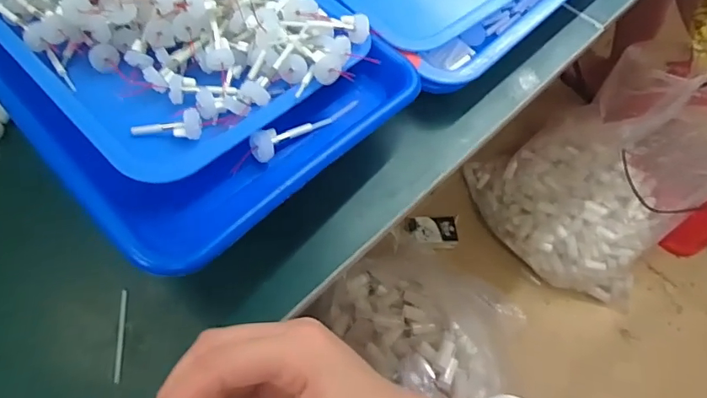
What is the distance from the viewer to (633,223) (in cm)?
106.6

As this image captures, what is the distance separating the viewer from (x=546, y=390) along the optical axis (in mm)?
1139

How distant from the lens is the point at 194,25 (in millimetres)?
342

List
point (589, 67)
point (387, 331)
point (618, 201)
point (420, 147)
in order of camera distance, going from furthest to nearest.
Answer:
1. point (589, 67)
2. point (618, 201)
3. point (387, 331)
4. point (420, 147)

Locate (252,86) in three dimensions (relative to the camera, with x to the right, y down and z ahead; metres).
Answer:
(-0.071, -0.078, 0.323)

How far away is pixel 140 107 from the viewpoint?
1.092ft

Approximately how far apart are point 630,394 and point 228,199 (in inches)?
45.61

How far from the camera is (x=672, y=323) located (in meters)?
1.149

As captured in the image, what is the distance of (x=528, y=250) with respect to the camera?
107.5cm

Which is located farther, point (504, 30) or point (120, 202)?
point (504, 30)

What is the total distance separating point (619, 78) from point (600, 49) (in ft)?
1.781

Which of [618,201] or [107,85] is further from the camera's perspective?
[618,201]

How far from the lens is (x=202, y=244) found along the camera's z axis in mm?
299

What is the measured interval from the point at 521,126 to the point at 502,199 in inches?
7.67

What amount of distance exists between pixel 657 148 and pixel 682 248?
31.4 cm

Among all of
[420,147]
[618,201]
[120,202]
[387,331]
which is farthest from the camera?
[618,201]

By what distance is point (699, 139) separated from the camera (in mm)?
953

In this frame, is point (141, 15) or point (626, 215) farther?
point (626, 215)

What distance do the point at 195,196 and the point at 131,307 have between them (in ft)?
0.325

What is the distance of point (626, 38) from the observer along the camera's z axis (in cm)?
119.7

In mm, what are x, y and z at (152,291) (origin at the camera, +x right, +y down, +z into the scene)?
(-145, 66, 334)

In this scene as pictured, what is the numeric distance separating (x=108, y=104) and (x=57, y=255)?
17.3 cm

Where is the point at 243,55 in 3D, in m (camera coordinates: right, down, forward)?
(-0.084, -0.109, 0.349)
